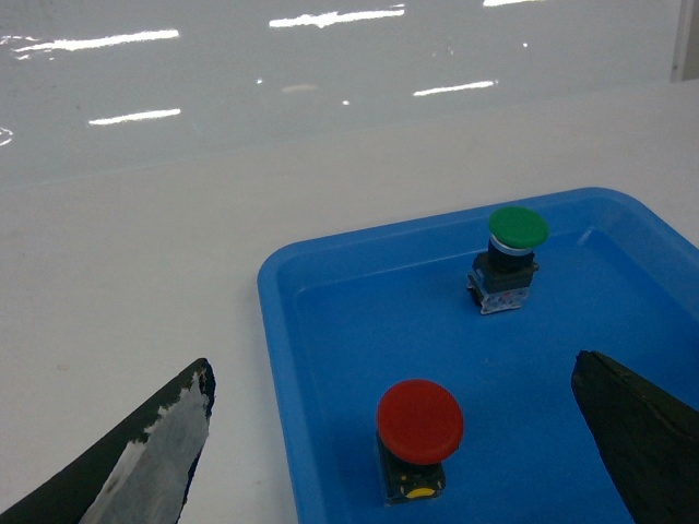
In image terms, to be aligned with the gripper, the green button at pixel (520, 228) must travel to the left.
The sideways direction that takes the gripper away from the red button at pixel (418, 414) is left.
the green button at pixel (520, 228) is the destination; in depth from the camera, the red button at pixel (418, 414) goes farther
